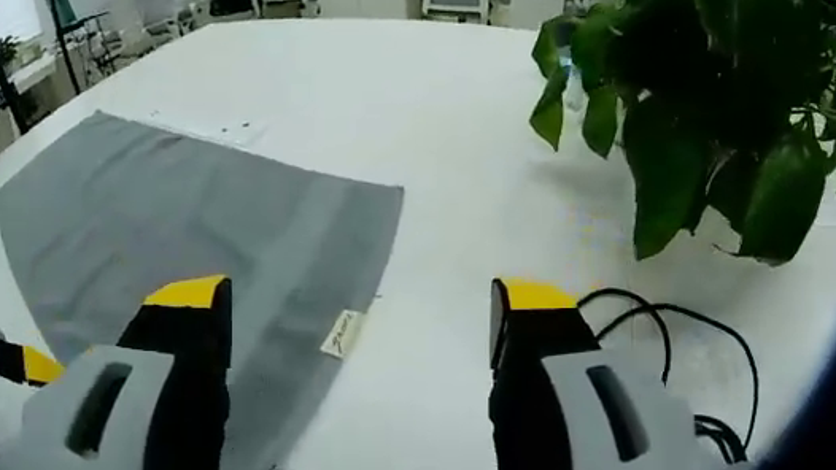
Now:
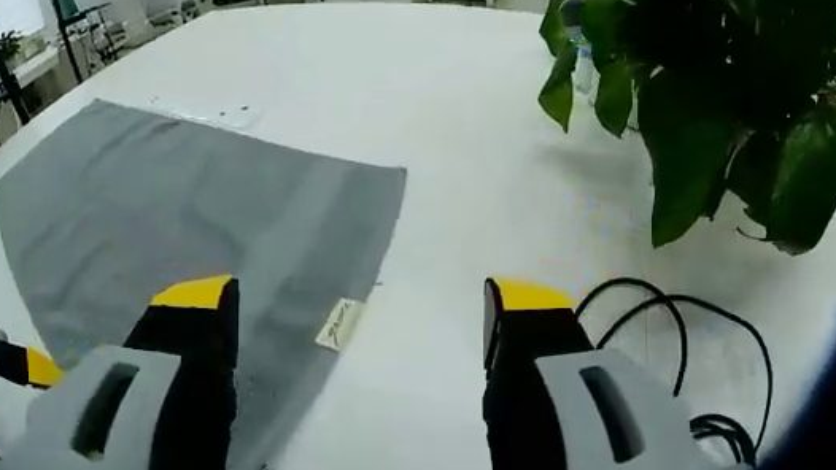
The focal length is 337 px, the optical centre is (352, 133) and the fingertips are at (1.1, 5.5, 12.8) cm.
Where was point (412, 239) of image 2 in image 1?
[410, 254]
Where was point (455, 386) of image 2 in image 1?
[456, 394]
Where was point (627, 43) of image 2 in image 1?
[615, 69]
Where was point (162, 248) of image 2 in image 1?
[169, 261]
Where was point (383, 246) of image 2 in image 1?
[383, 261]
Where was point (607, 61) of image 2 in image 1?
[597, 84]
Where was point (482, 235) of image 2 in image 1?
[479, 249]
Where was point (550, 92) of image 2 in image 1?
[542, 112]
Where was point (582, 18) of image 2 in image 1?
[573, 42]
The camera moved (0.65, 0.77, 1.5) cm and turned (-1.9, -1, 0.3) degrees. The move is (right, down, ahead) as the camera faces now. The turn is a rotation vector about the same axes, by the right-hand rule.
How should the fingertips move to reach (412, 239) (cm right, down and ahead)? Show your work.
In image 1: (410, 254)
Lens distortion: small
Without the rotation = (410, 254) rotated by (1.9, 1, -0.3) degrees = (416, 242)
Parallax in x = 416 - 412 = 4 px, too small to triangulate
Depth by eye ≈ 25.1 cm
Right of the camera ≈ 4.7 cm
Down from the camera ≈ 8.3 cm
Offset = (right, down, depth) - fingertips = (4.7, 8.3, 25.1) - (1.1, 5.5, 12.8) = (3.6, 2.8, 12.3) cm
If I closed now, would that point be between the fingertips? no
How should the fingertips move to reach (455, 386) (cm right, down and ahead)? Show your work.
In image 1: (456, 394)
Lens distortion: too large to triangulate
Depth by eye ≈ 15.2 cm
Right of the camera ≈ 6.2 cm
Down from the camera ≈ 15.1 cm
Offset = (right, down, depth) - fingertips = (6.2, 15.1, 15.2) - (1.1, 5.5, 12.8) = (5.1, 9.6, 2.4) cm
If I closed now, would that point be between the fingertips? no
